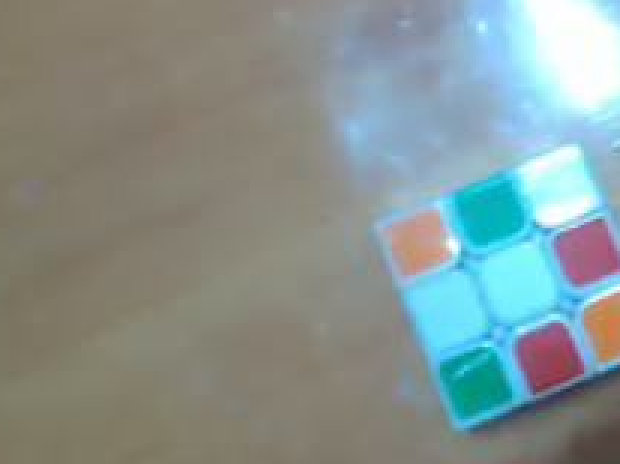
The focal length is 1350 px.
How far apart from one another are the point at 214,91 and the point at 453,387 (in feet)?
0.392

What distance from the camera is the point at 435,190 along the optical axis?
0.383m

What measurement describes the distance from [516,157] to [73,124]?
12.6 centimetres

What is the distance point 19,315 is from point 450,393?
13.8 centimetres

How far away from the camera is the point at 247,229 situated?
1.290 feet

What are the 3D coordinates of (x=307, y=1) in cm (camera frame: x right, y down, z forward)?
(-0.1, -6.6, 39.0)

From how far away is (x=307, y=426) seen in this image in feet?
1.279

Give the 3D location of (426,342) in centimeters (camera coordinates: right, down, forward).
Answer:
(2.8, 2.7, 32.9)

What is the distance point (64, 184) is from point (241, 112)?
2.10 inches

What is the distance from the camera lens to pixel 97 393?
0.400 m

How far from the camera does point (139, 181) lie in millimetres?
399

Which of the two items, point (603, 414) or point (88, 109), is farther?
point (88, 109)

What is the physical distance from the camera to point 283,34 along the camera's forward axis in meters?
0.391

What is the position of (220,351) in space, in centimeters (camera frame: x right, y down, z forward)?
(-2.4, 3.3, 39.4)

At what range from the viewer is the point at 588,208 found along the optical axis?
0.321m

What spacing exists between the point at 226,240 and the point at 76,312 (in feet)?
0.151

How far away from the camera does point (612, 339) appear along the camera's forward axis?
32.0 cm

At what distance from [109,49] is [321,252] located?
0.084m

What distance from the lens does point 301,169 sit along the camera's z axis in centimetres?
39.0
